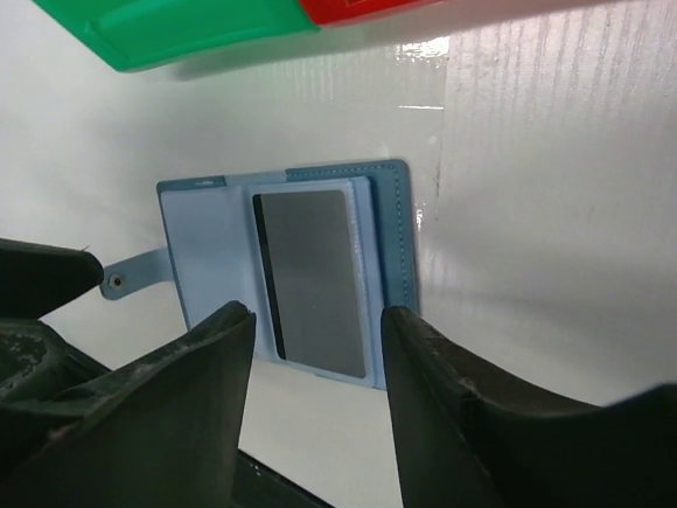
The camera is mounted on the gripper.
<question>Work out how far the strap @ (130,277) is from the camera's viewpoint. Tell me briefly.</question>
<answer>From the lens, the strap @ (130,277) is about 24.5 centimetres away.</answer>
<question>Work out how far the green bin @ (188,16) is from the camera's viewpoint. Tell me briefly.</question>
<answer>From the lens, the green bin @ (188,16) is about 17.1 centimetres away.</answer>
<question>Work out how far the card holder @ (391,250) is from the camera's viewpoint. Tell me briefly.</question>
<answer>From the lens, the card holder @ (391,250) is about 18.7 centimetres away.</answer>
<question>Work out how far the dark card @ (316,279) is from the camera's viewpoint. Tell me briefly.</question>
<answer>From the lens, the dark card @ (316,279) is about 21.0 centimetres away.</answer>
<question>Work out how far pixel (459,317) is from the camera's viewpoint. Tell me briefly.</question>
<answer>From the lens, pixel (459,317) is about 18.3 centimetres away.</answer>
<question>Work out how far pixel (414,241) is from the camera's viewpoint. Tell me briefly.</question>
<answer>From the lens, pixel (414,241) is about 18.5 centimetres away.</answer>
